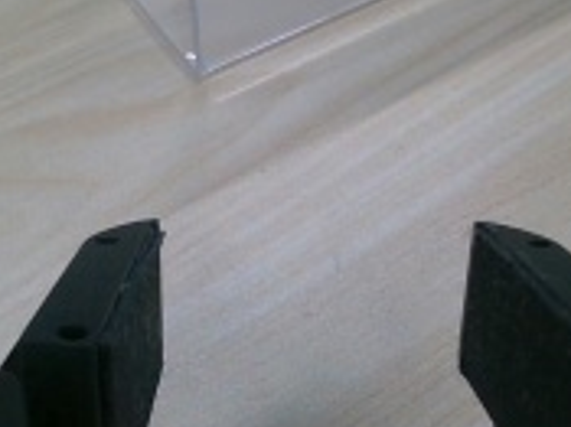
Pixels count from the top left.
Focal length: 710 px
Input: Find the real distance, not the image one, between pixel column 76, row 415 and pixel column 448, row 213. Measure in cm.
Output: roughly 11.1 cm
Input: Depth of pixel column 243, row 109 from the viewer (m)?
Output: roughly 0.178 m
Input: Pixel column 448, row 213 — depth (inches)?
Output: roughly 6.4 in
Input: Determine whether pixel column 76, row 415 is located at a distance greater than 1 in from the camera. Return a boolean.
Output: true
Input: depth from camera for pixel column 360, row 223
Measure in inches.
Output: roughly 6.3 in
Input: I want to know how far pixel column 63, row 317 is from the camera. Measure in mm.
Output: roughly 72 mm
